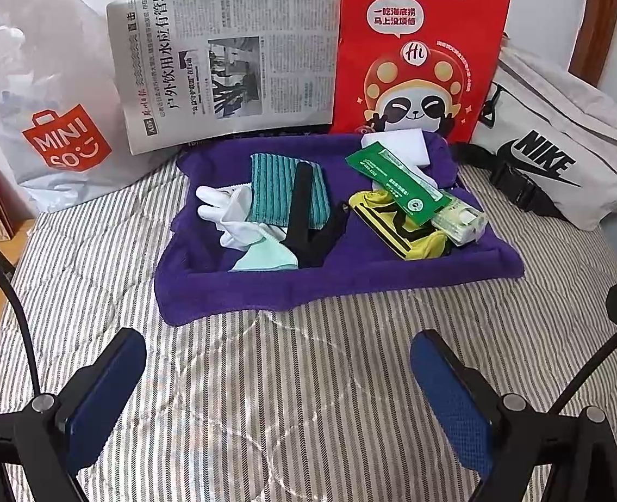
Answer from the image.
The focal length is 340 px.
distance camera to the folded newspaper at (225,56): 13.2in
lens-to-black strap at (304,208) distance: 13.6in
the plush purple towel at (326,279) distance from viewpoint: 11.8in
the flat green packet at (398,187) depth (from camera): 14.0in
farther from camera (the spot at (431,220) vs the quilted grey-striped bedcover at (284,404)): The spot at (431,220)
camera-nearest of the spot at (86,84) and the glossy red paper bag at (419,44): The spot at (86,84)
